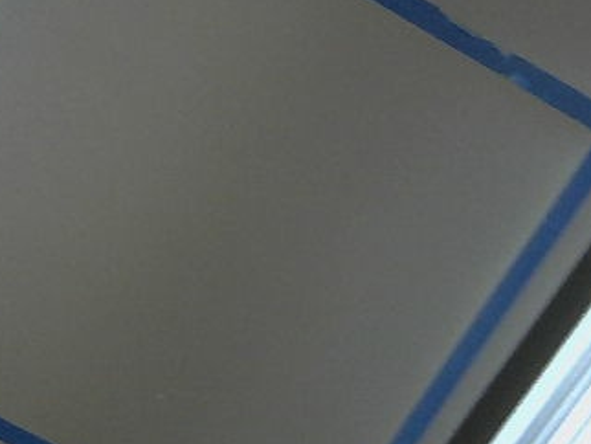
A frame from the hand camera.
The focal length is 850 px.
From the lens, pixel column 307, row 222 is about 14 inches away.
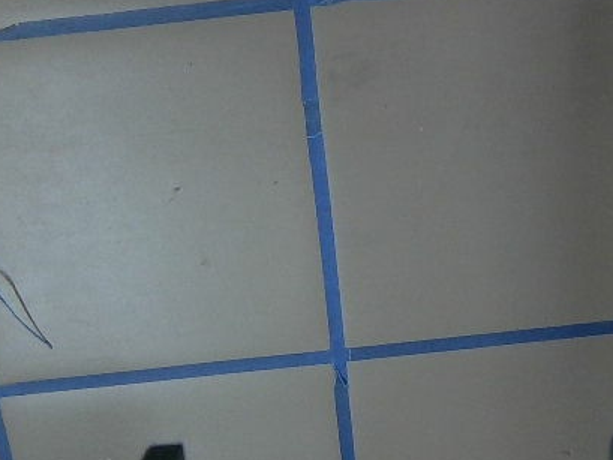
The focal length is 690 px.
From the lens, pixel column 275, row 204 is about 18 inches away.
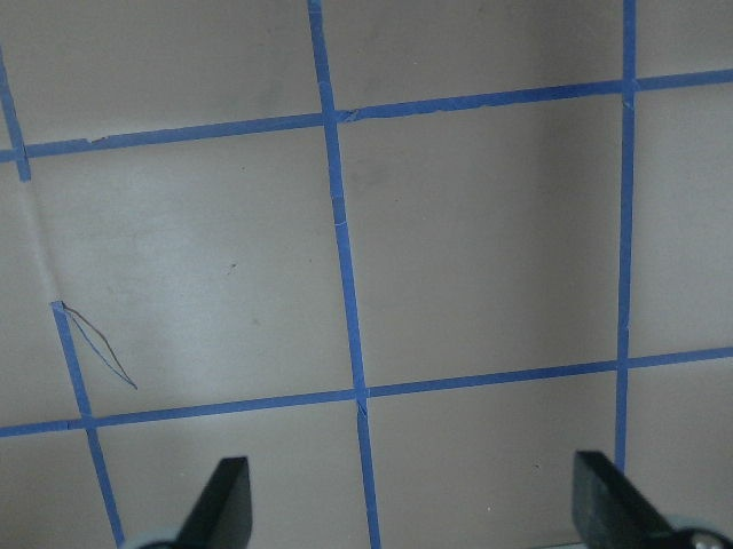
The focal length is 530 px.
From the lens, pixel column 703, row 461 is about 20 inches away.
